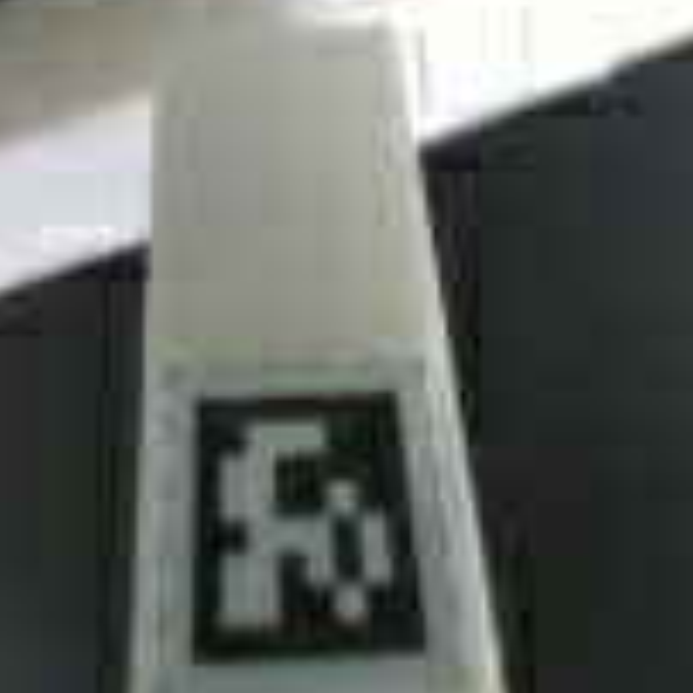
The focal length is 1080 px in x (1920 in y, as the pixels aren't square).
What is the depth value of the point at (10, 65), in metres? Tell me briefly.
From the lens, the point at (10, 65) is about 0.22m away.
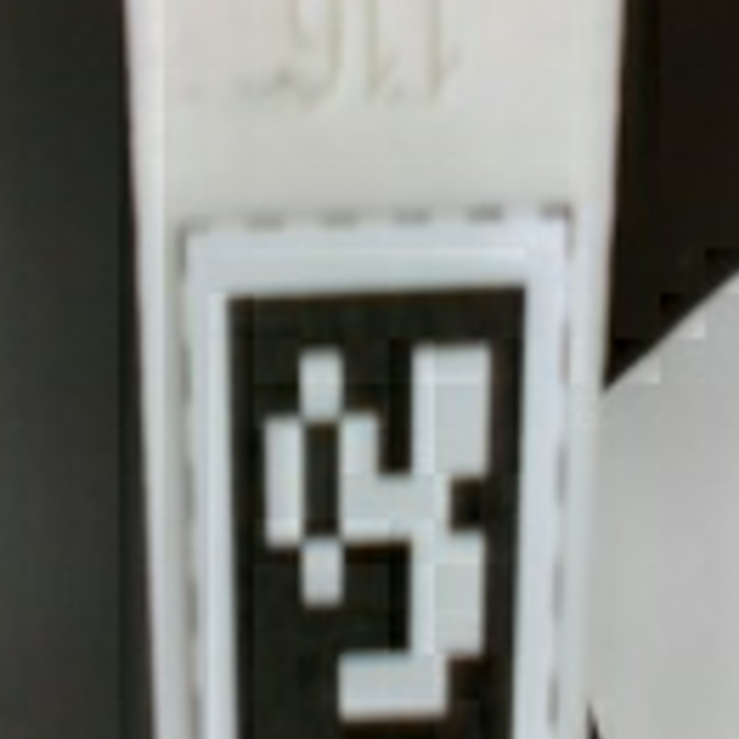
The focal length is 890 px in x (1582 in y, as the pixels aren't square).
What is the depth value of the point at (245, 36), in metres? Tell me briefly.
From the lens, the point at (245, 36) is about 0.06m away.
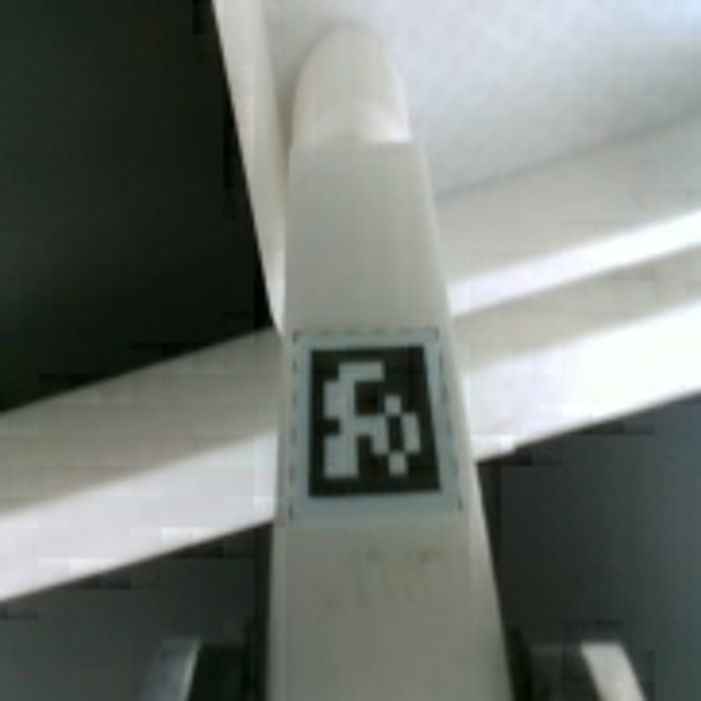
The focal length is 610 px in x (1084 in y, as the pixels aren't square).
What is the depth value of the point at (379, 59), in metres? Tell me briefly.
From the lens, the point at (379, 59) is about 0.16m away.
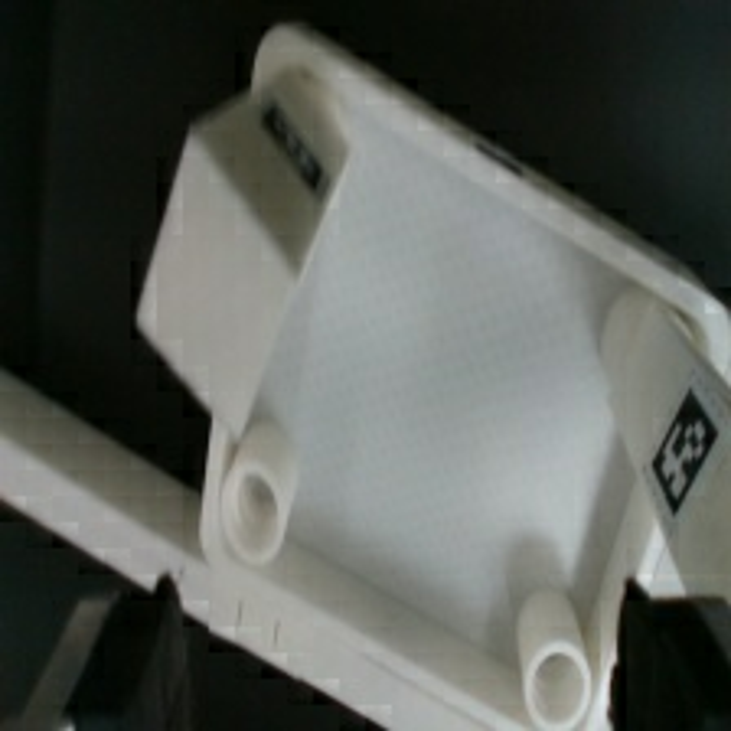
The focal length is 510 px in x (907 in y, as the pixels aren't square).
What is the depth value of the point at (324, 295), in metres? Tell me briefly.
From the lens, the point at (324, 295) is about 0.26m away.
